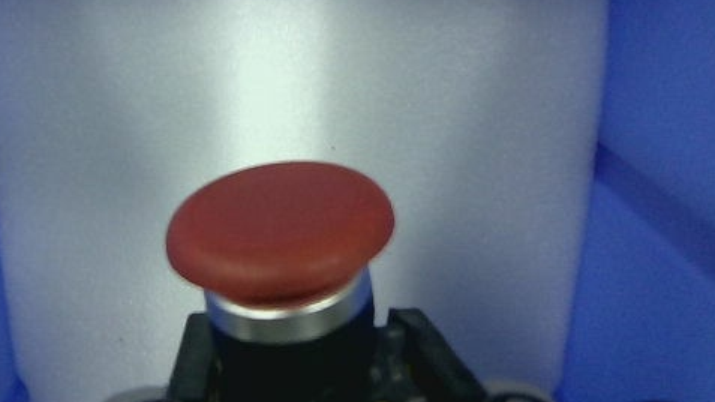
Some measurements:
Planning a pinch grasp on the red-capped button: how wide is it?
Answer:
Around 4.2 cm.
